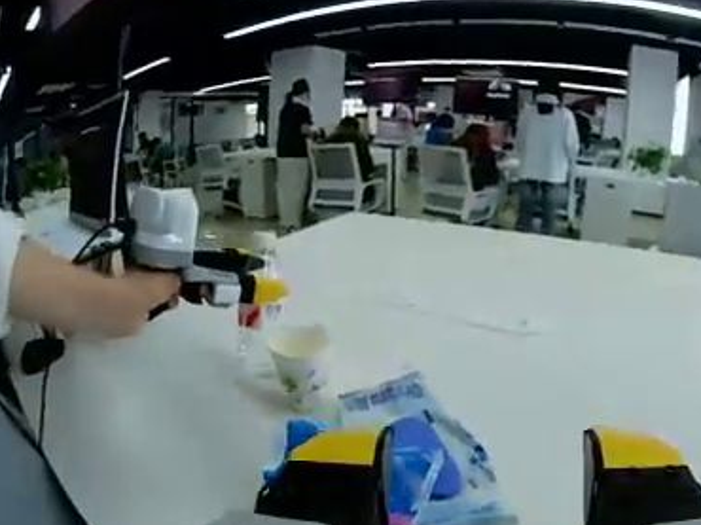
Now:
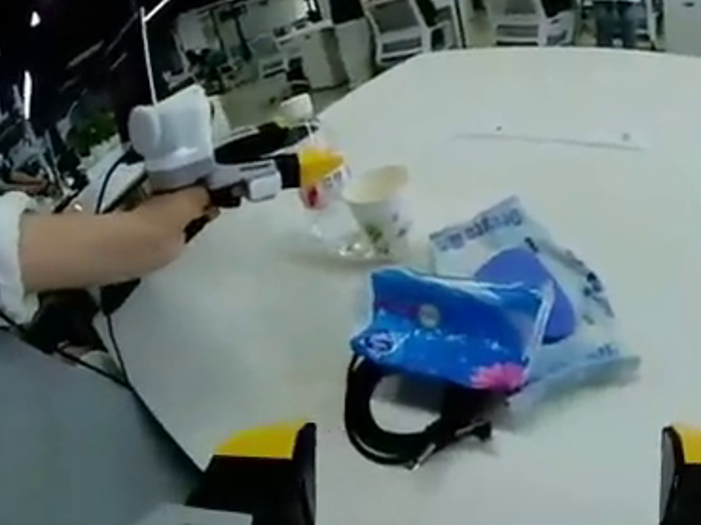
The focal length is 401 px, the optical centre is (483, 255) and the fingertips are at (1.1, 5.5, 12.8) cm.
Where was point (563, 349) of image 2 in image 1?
[448, 506]
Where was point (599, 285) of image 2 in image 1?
[485, 455]
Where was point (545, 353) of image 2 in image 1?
[431, 508]
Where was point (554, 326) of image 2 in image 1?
[441, 486]
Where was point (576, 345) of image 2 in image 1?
[461, 504]
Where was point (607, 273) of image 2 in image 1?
[493, 445]
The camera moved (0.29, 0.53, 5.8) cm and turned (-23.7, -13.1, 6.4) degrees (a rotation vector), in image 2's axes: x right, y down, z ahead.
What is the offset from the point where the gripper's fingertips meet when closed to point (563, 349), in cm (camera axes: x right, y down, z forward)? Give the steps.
In image 1: (448, 506)
Lens distortion: too large to triangulate
Depth ≈ 28.8 cm
Right of the camera ≈ 5.9 cm
Down from the camera ≈ 7.0 cm
From the fingertips = (right, down, depth) − fingertips = (5.9, 7.0, 28.8) − (1.1, 5.5, 12.8) = (4.8, 1.5, 16.0) cm
If I closed now, would that point be between the fingertips? no
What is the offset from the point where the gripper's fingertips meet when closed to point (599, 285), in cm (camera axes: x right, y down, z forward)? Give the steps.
In image 1: (485, 455)
Lens distortion: too large to triangulate
Depth ≈ 33.4 cm
Right of the camera ≈ 10.0 cm
Down from the camera ≈ 2.6 cm
From the fingertips = (right, down, depth) − fingertips = (10.0, 2.6, 33.4) − (1.1, 5.5, 12.8) = (8.9, -2.9, 20.6) cm
If I closed now, would that point be between the fingertips? no
